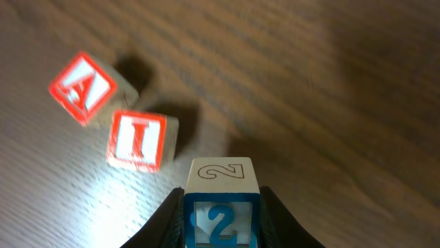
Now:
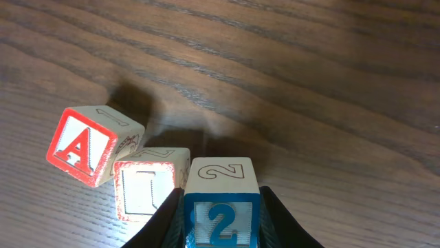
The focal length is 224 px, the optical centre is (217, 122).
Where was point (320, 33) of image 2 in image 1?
[299, 59]
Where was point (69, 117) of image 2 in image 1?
[81, 58]
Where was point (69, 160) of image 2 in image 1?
[68, 96]
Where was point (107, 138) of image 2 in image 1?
[108, 86]
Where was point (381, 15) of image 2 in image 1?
[346, 58]
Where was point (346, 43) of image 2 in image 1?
[317, 71]
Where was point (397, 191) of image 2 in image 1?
[333, 201]
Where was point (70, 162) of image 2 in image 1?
[69, 98]
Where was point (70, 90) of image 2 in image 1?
[84, 47]
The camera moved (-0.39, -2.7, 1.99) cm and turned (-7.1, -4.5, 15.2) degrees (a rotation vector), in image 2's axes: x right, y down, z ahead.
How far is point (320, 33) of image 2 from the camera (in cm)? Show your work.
Match in image 1: (299, 59)
Lens distortion: small
Corrected for the turn = (299, 59) rotated by (7.1, 4.5, -15.2) degrees = (299, 2)
Disparity in y = 2 - 33 = -31 px
Pixels from centre = 2 - 122 = -120 px
Depth = (focal length × move down - pixels from centre × move ahead) / disparity = (224 × (-2.7) - (-120) × 1.99) / (-31) = (-604.8 - (-238.8)) / (-31) = -366 / (-31) = 11.8 cm
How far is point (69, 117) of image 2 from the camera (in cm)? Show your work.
Match in image 1: (81, 58)
Lens distortion: small
Corrected for the turn = (81, 58) rotated by (7.1, 4.5, -15.2) degrees = (85, 67)
Disparity in y = 67 - 117 = -50 px
Pixels from centre = 67 - 122 = -55 px
Depth = (focal length × move down - pixels from centre × move ahead) / disparity = (224 × (-2.7) - (-55) × 1.99) / (-50) = (-604.8 - (-109.45)) / (-50) = -495.35 / (-50) = 9.9 cm
